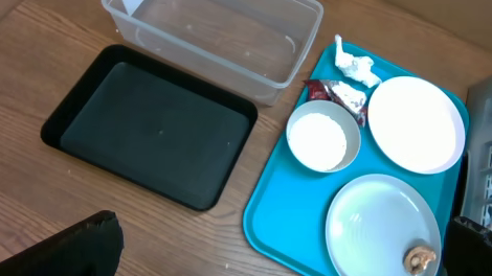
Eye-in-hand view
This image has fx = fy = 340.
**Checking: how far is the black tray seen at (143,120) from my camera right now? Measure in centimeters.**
53.9

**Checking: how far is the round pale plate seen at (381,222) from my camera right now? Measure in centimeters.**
53.5

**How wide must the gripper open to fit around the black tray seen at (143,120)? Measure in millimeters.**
188

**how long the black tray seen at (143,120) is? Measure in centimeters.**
27.5

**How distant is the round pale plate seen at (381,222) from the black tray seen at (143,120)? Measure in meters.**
0.409

